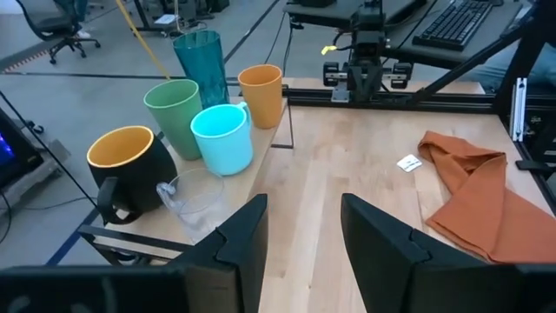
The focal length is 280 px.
### Compute the depth of the cup at (178,91) in camera coordinates. Report lengths in millimetres. Roughly is fine. Write numbers in words.
Four hundred fifty-nine millimetres.

### Find the left/right offset of the light blue mug at (221,124) relative to the tips of the gripper. Report lengths in millimetres. Roughly is fine. Write numbers in words.
One hundred eight millimetres to the left.

### State the up/down offset of the cup at (178,91) from the gripper's pointing line in the tool frame. Report lengths in millimetres. Roughly is fine. Write numbers in words.
Three millimetres up.

### Figure out whether the black mug at (130,161) lies left or right of the hand.
Left.

### The gripper needs to line up with the cup at (178,91); what side-to-side move does that take? Report lengths in millimetres. Roughly is fine. Write numbers in words.
One hundred seventy-eight millimetres to the left.

